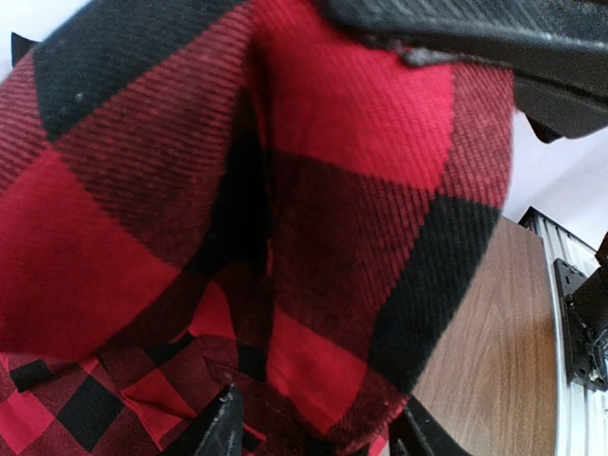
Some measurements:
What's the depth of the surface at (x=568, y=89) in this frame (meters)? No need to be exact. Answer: About 0.04 m.
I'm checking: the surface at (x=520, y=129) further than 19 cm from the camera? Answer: yes
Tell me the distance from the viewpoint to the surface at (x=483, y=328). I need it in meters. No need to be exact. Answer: Roughly 0.26 m from the viewpoint.
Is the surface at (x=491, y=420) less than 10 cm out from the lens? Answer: no
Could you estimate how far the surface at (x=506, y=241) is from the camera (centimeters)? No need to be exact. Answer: Looks like 37 cm.
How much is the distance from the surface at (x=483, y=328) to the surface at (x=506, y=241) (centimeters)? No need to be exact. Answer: Close to 17 cm.
